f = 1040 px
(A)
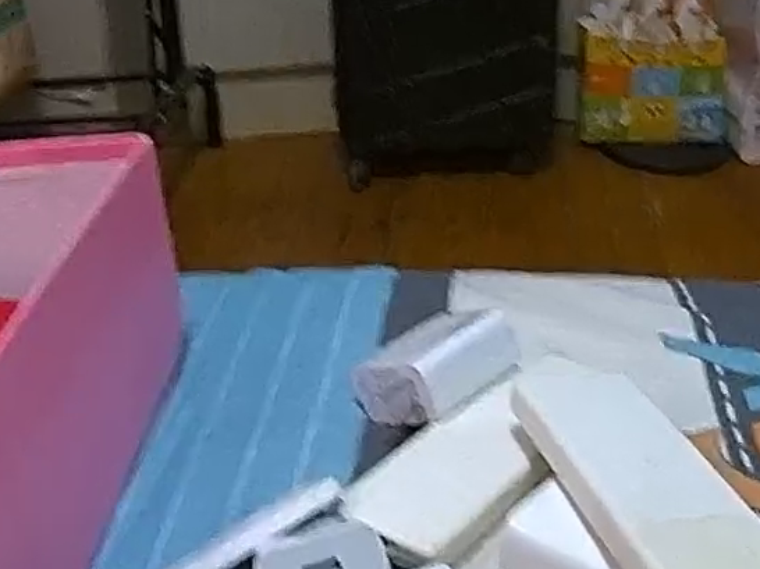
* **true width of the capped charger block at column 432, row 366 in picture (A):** 3.9 cm
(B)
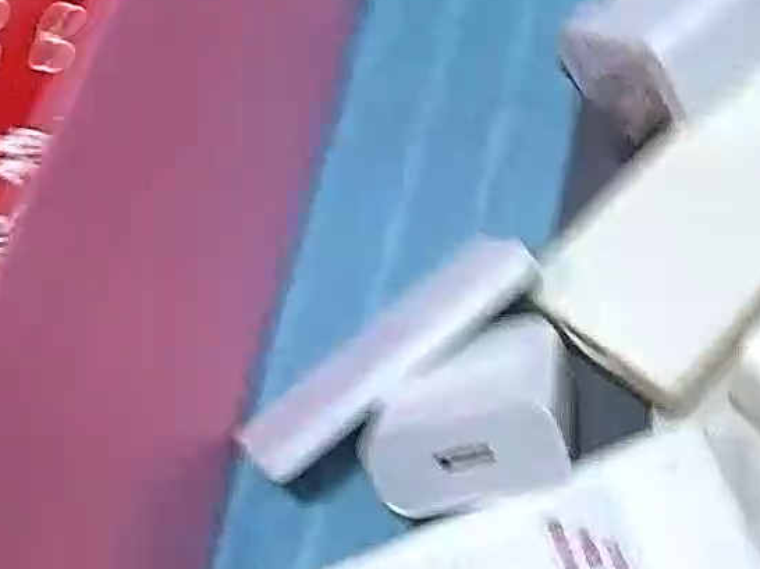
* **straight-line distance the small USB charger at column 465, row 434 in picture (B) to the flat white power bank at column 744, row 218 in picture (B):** 9.4 cm
